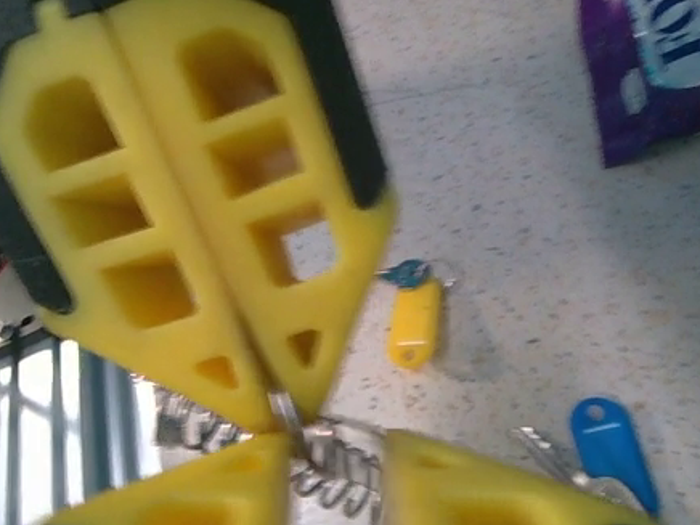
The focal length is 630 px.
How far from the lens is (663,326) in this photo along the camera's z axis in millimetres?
261

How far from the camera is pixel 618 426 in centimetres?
24.4

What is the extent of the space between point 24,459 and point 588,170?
1.079 feet

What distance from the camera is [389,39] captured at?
1.264 feet

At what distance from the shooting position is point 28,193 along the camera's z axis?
0.076m

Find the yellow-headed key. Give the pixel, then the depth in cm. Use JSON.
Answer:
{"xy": [415, 323], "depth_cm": 28.7}

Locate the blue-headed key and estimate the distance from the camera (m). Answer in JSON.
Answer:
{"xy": [604, 439], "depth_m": 0.244}

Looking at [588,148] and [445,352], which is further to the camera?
[588,148]

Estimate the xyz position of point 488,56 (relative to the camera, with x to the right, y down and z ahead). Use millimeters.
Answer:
(79, -116, 353)

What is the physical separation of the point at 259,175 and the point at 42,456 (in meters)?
0.315

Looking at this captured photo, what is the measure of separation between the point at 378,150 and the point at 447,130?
0.898ft

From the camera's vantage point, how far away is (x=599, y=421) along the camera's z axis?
0.813 feet

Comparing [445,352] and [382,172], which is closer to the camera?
[382,172]

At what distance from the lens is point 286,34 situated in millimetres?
72

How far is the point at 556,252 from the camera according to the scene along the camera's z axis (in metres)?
0.290

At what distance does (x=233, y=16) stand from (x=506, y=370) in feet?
0.757

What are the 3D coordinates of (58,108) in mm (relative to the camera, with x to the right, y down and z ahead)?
(-36, -19, 76)

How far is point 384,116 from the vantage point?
0.359 meters
